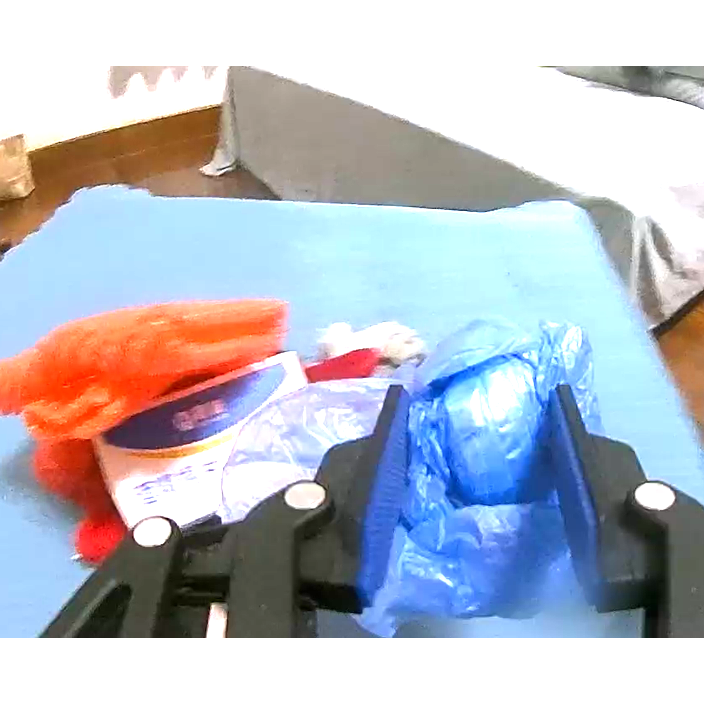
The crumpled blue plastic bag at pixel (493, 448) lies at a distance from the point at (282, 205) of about 43.0 centimeters.
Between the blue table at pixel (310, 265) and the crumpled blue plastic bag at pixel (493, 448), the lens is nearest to the crumpled blue plastic bag.
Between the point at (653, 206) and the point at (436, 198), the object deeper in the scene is the point at (436, 198).
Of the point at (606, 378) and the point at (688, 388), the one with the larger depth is the point at (688, 388).
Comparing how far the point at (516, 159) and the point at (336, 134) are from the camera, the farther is the point at (336, 134).
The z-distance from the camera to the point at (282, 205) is 48.5 centimeters.
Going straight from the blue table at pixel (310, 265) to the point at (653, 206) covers 60.3 centimeters.
